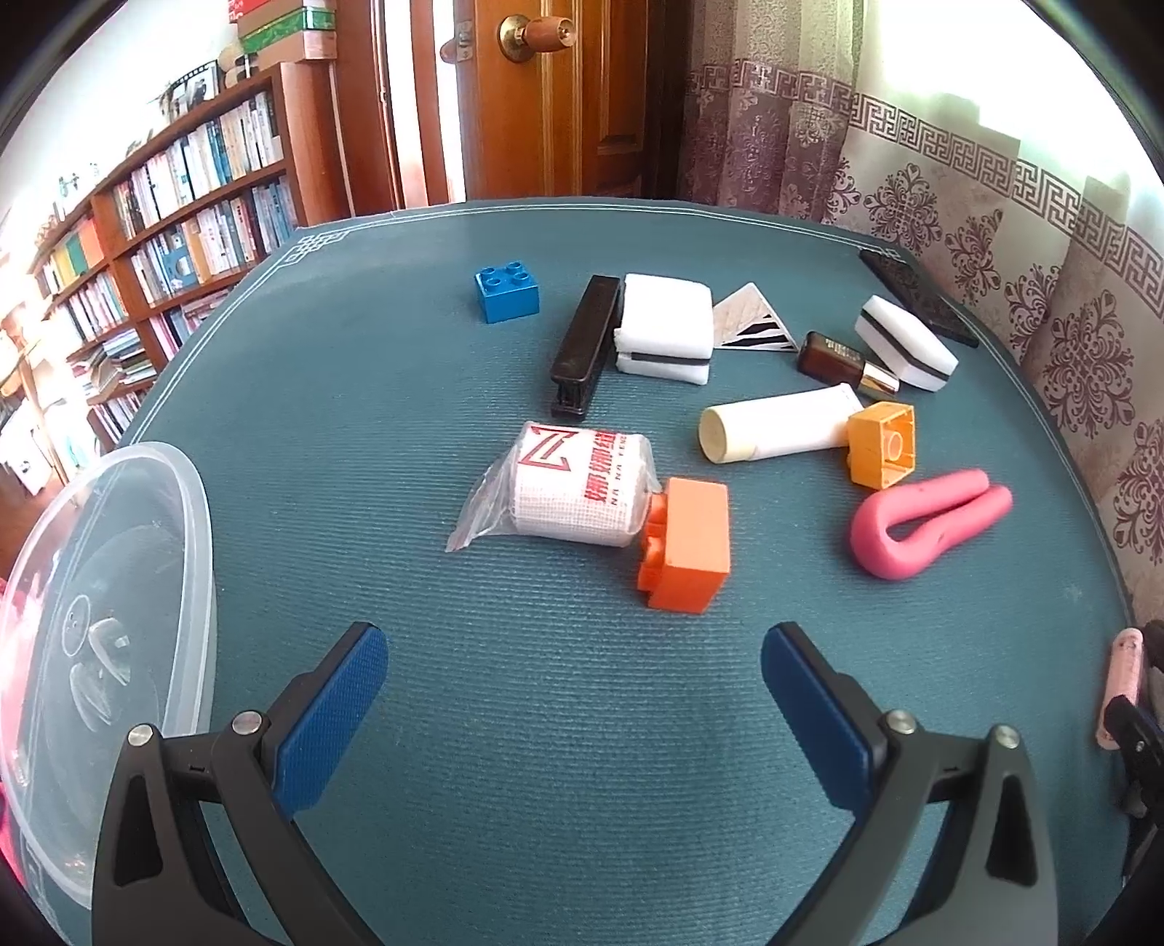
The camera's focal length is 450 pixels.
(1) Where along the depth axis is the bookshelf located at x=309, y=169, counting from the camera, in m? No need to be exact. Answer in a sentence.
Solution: From the lens, the bookshelf located at x=309, y=169 is about 0.68 m away.
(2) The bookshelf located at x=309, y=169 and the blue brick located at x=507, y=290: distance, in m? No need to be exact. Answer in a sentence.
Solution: The straight-line distance between the bookshelf located at x=309, y=169 and the blue brick located at x=507, y=290 is 0.97 m.
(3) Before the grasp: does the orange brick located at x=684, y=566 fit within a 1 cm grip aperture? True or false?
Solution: false
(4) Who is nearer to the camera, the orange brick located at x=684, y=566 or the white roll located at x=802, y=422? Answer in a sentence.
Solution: In the depth comparison of the orange brick located at x=684, y=566 and the white roll located at x=802, y=422, the closer one is the orange brick.
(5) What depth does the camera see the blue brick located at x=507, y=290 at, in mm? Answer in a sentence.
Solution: Looking through the camera, the blue brick located at x=507, y=290 is about 225 mm away.
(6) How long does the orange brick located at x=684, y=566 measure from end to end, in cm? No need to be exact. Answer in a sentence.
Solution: Measured end to end, the orange brick located at x=684, y=566 is approximately 4 cm.
